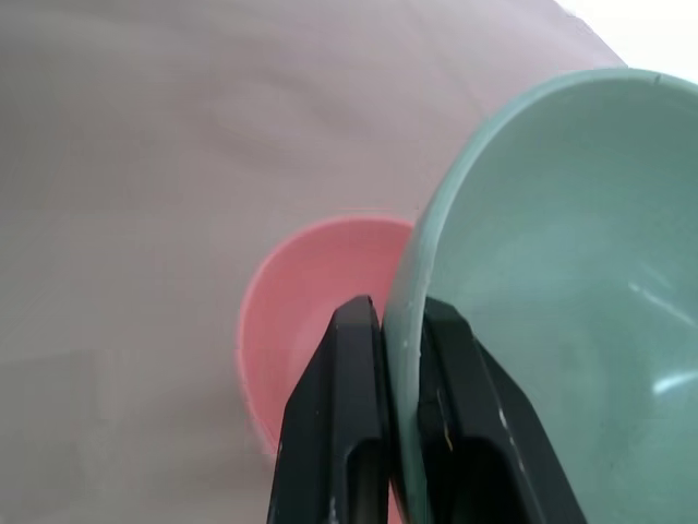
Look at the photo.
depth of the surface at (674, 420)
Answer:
0.131 m or so.
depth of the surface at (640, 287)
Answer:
0.137 m or so.
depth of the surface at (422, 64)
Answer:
0.416 m or so.
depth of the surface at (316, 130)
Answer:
0.302 m or so.
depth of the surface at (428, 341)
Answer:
0.072 m or so.
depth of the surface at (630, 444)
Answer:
0.129 m or so.
